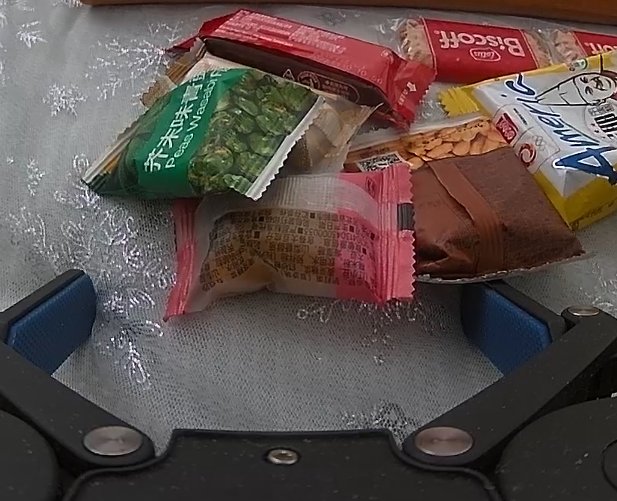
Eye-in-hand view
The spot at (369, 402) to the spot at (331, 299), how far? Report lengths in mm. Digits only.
31
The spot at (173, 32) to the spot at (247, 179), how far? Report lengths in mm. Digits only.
117
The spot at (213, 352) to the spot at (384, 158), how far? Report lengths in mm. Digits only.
78
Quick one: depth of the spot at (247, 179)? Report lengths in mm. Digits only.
133
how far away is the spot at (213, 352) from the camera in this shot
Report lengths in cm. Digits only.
14.3
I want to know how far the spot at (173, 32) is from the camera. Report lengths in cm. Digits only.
21.5
